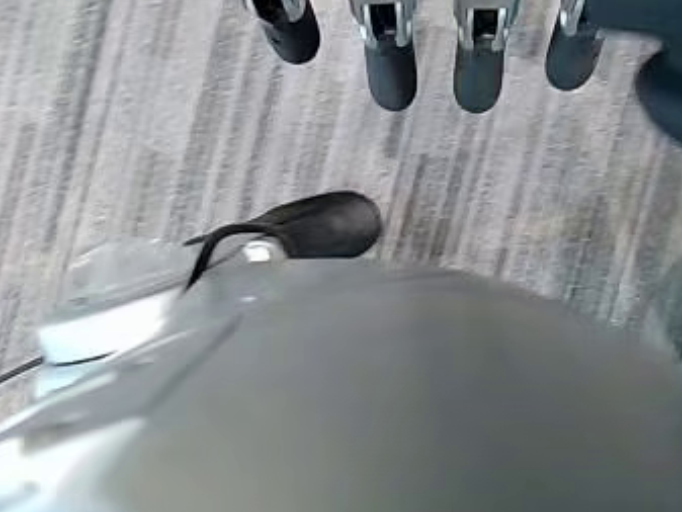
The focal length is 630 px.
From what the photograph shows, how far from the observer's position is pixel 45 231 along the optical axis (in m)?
0.576

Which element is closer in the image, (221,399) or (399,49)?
(221,399)

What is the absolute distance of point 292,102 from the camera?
56.0cm

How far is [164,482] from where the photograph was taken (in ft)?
0.408

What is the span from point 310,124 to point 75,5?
8.05 inches

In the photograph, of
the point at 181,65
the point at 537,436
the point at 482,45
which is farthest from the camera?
the point at 181,65

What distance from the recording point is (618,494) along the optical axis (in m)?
0.087

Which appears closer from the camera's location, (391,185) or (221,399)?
(221,399)

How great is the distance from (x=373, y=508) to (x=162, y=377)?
0.078 metres

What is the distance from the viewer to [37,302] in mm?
579

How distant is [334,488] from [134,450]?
0.050 m

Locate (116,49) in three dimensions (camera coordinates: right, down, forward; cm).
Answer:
(-17.9, -17.0, 55.9)

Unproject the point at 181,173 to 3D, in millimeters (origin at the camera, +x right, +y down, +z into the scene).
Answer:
(-131, -71, 570)

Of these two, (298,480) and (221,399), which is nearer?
(298,480)

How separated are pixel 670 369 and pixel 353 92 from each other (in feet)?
1.580

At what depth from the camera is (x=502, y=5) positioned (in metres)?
0.143

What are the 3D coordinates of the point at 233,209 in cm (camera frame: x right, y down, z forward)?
(-8.9, -4.1, 57.2)

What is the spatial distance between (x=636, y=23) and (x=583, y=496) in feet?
0.217

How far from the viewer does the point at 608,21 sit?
67 mm

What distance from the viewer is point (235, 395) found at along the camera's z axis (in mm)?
141

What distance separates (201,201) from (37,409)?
1.242 feet

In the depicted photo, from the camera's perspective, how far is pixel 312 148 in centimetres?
56.4

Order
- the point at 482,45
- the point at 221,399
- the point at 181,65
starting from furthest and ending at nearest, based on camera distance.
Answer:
1. the point at 181,65
2. the point at 482,45
3. the point at 221,399
